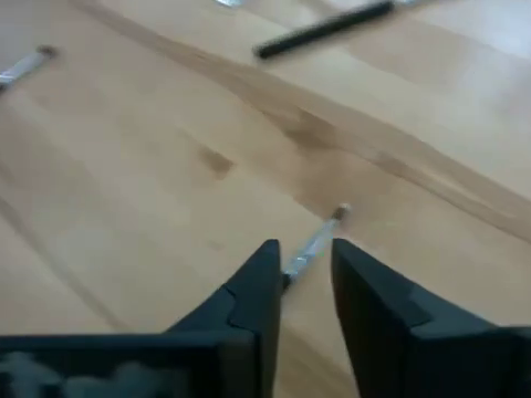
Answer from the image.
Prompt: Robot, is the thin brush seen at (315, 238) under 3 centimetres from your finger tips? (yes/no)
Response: no

